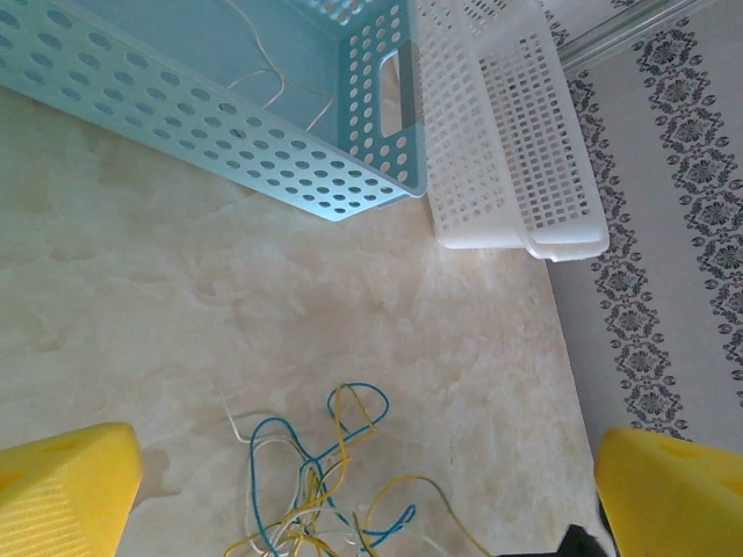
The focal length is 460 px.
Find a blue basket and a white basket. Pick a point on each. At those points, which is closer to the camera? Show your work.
Blue basket: at (145, 69), depth: about 20.3 cm
White basket: at (525, 182), depth: about 59.5 cm
Comparison: 20.3 < 59.5
Answer: blue basket
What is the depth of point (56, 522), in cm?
7.1
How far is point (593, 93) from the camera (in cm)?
70.1
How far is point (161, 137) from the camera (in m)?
0.255
